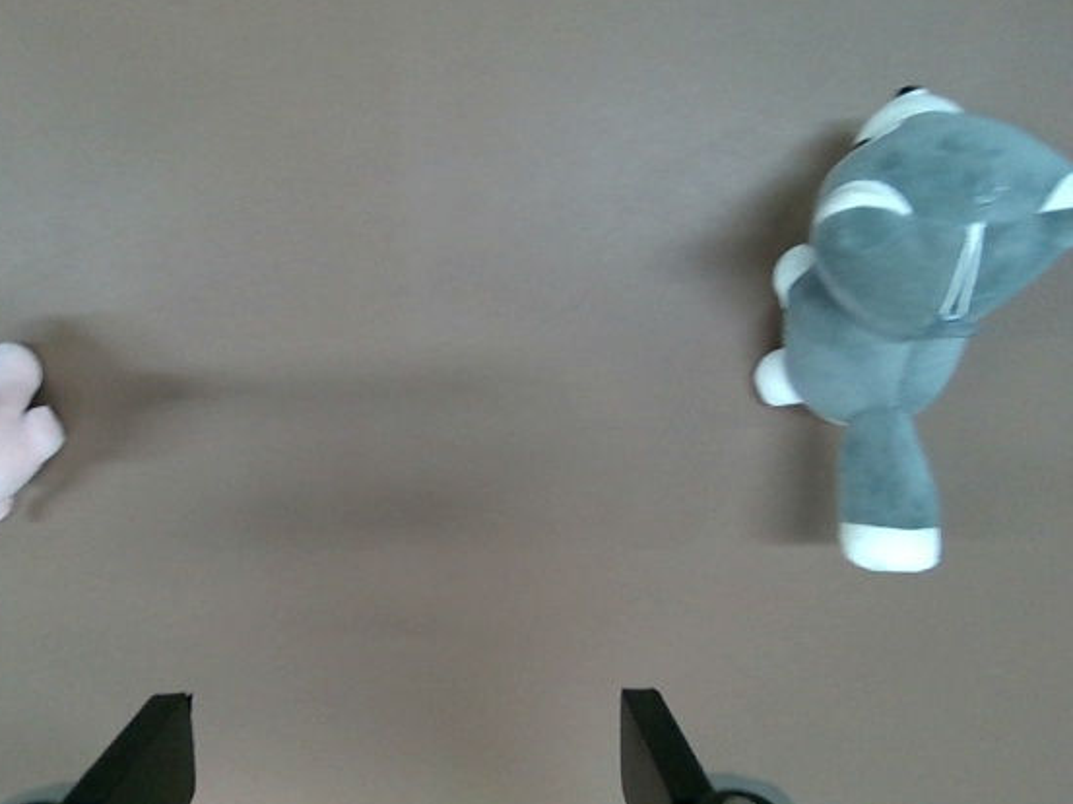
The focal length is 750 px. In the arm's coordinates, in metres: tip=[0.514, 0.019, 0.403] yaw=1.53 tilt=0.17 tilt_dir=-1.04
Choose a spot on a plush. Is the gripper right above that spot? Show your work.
Plush: at (945, 210)
Spot straight below the gripper: (513, 400)
Gap right in the image: about 0.216 m
Gap up in the image: about 0.120 m
Image right, in the arm's axes = (cos(yaw), sin(yaw)) = (cos(1.53), sin(1.53)) = (0.041, 0.999)
Image up, in the arm's axes = (-sin(yaw), cos(yaw)) = (-0.999, 0.041)
Move = gap right * image right + gap up * image up = 0.216 * (0.041, 0.999) + 0.120 * (-0.999, 0.041) = (-0.111, 0.221) m
Goal = tip + move = (0.514, 0.019) + (-0.111, 0.221) = (0.403, 0.240) m
Length of the move = sqrt((-0.111)^2 + 0.221^2) = 0.247 m
Lined up (within 0.02 m)? 0.247 >= 0.02, so no
